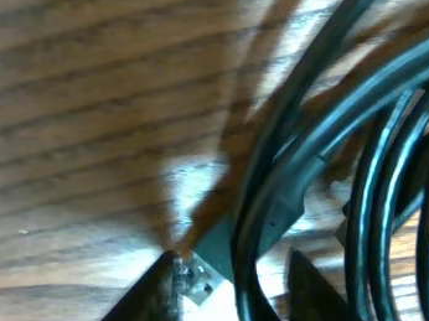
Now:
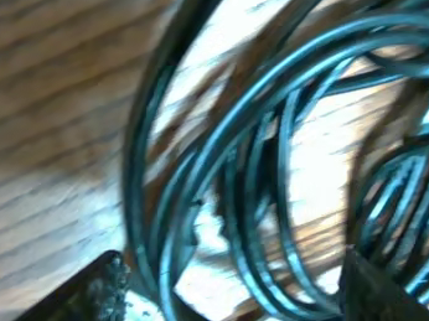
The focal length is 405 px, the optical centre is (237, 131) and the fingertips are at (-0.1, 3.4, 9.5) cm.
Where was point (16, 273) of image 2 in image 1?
[95, 244]
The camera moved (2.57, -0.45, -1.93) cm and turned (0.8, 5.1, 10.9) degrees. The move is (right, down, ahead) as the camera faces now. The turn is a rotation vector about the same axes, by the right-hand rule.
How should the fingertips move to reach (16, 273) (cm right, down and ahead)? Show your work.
In image 1: (95, 244)
Lens distortion: small
Corrected for the turn = (95, 244) rotated by (-0.8, -5.1, -10.9) degrees = (78, 283)
Parallax in x = 78 - 16 = 62 px
Pixels from centre = 78 - 237 = -159 px
Depth = (focal length × move right - pixels from centre × move ahead) / parallax = (405 × 2.57 - (-159) × (-1.93)) / 62 = (1040.85 - 306.87) / 62 = 733.98 / 62 = 11.8 cm
Right of the camera = (x - centre x) × depth / focal length = (16 - 237) × 11.8 / 405 = -6.4 cm
Down from the camera = (y - centre y) × depth / focal length = (273 - 131) × 11.8 / 405 = 4.1 cm
From the fingertips = (right, down, depth) - fingertips = (-6.4, 4.1, 11.8) - (-0.1, 3.4, 9.5) = (-6.3, 0.7, 2.3) cm
Between the fingers? no
